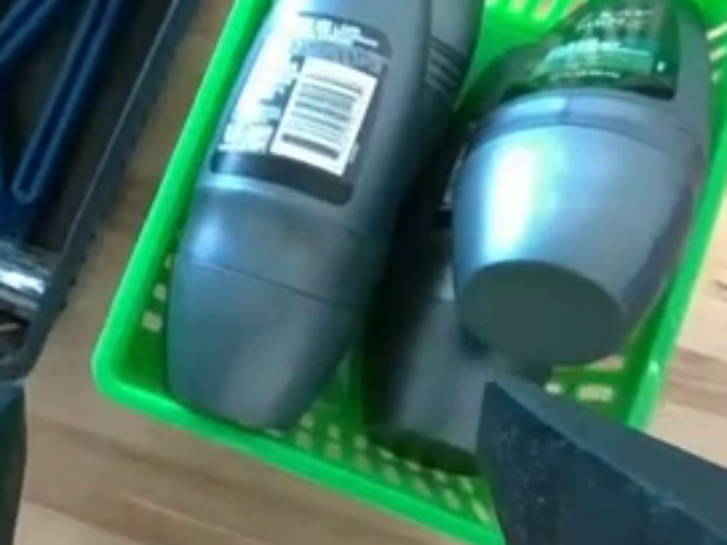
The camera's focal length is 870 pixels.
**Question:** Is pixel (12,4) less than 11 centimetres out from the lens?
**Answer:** No

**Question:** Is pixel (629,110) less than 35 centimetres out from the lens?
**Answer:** Yes

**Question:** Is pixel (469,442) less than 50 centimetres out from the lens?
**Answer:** Yes

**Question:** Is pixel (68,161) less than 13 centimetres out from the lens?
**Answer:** No

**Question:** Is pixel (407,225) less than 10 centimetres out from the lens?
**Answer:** No

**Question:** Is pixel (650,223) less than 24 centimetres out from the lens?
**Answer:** Yes

